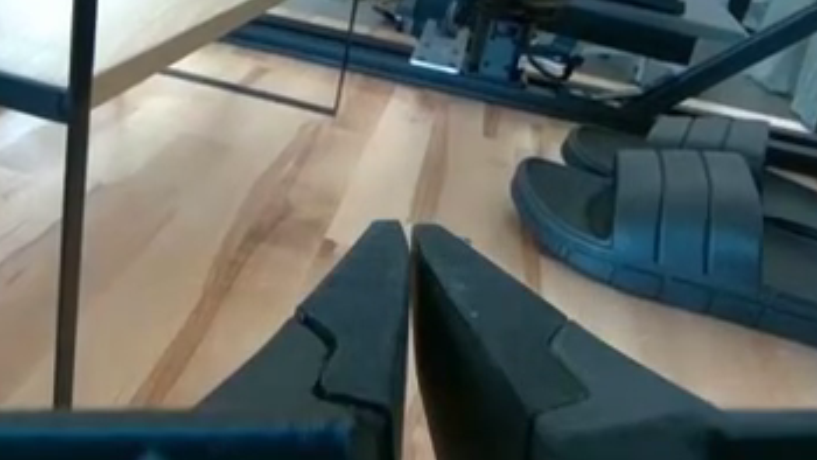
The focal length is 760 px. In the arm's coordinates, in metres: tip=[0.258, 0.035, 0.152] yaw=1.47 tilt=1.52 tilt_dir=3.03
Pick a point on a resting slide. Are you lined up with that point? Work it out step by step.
Resting slide: pixel (657, 230)
Spot straight below the gripper: below the picture
Error right in the picture ≈ 0.217 m
Error up in the picture ≈ 0.319 m
Picture right, in the arm's axes = (cos(yaw), sin(yaw)) = (cos(1.47), sin(1.47)) = (0.101, 0.995)
Picture up, in the arm's axes = (-sin(yaw), cos(yaw)) = (-0.995, 0.101)
Move = error right × picture right + error up × picture up = 0.217 × (0.101, 0.995) + 0.319 × (-0.995, 0.101) = (-0.295, 0.248) m
Goal = tip + move = (0.258, 0.035) + (-0.295, 0.248) = (-0.037, 0.283) m
Length of the move = √((-0.295)² + 0.248²) = 0.385 m
Lined up (within 0.02 m)? 0.385 ≥ 0.02, so no
